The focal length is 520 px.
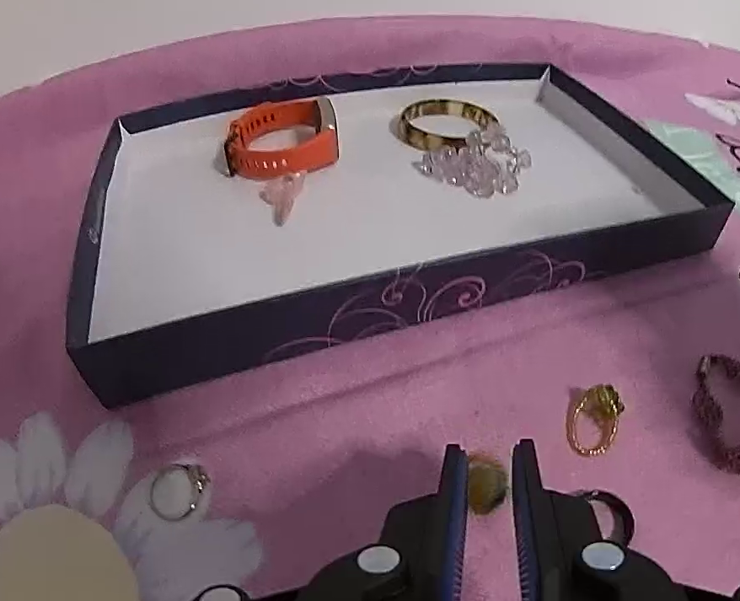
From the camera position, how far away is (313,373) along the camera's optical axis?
7.10 inches

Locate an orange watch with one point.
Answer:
(281, 145)

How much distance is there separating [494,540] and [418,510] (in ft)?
0.177

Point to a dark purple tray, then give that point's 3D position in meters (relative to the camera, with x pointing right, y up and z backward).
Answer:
(399,305), at (0.010, -0.002, -0.183)

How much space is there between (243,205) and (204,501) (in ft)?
0.490

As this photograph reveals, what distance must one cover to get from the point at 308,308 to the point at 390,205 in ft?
0.321

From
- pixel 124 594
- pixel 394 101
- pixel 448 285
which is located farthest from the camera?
pixel 394 101

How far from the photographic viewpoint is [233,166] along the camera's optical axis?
10.47 inches

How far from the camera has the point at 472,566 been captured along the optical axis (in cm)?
12.9

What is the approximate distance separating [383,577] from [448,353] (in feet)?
0.387

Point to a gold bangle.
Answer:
(445,124)

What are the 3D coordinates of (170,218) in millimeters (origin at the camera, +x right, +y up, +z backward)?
(-101, 40, -243)

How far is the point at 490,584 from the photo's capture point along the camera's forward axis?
0.125 meters

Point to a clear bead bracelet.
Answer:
(479, 170)

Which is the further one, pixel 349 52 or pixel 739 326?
pixel 349 52

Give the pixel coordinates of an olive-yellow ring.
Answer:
[485,486]

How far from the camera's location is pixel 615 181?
0.901 feet

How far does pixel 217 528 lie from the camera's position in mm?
140

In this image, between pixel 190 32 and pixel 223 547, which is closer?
pixel 223 547

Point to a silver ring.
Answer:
[179, 490]

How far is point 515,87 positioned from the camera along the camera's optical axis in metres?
0.339

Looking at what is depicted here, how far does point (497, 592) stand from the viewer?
123 millimetres

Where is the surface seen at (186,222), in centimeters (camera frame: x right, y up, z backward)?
(-9.1, 3.8, -24.1)
